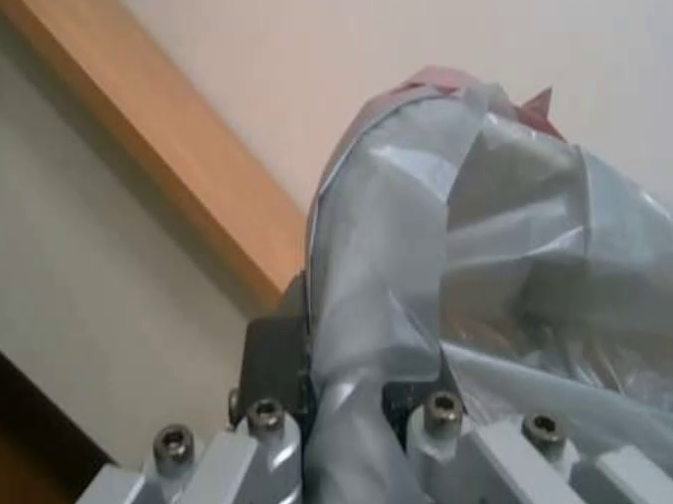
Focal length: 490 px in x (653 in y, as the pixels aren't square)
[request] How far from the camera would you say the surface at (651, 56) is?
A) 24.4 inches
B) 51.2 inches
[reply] A) 24.4 inches
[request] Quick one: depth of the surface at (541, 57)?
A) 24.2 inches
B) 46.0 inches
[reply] A) 24.2 inches
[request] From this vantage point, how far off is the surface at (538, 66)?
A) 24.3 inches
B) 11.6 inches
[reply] A) 24.3 inches
